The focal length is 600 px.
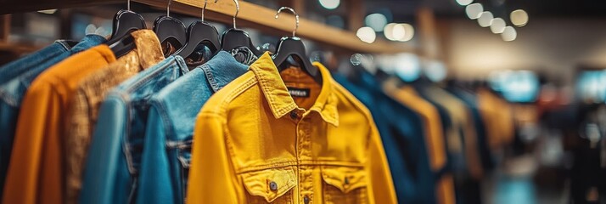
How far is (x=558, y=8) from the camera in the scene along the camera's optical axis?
8461mm

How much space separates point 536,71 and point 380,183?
27.4 feet

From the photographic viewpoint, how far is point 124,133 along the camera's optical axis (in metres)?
1.23

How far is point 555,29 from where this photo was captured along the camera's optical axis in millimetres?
9109

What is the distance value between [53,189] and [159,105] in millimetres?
263

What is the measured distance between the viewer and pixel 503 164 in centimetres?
621

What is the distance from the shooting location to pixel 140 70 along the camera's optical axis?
1393 millimetres

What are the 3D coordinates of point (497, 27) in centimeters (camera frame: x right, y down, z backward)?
(272, -104, -843)

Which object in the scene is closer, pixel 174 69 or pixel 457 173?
pixel 174 69

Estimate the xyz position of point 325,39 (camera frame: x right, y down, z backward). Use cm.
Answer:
(10, -27, -263)

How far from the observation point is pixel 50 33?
16.0ft

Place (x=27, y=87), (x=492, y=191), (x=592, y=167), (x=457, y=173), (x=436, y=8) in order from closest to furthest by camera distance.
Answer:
(x=27, y=87) < (x=457, y=173) < (x=592, y=167) < (x=492, y=191) < (x=436, y=8)

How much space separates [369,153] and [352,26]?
1.94 meters

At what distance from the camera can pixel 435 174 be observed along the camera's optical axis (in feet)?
9.50

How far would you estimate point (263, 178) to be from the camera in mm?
1487

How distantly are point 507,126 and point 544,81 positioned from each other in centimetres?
449

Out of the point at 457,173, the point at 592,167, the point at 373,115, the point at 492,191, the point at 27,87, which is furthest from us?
the point at 492,191

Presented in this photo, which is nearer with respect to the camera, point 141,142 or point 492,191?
point 141,142

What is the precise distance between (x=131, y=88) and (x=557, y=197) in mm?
6192

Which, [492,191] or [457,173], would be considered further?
[492,191]

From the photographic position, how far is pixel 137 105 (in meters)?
1.26

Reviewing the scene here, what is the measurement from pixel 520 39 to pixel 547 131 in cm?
190

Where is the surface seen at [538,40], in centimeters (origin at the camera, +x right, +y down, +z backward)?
(363, -95, -930)
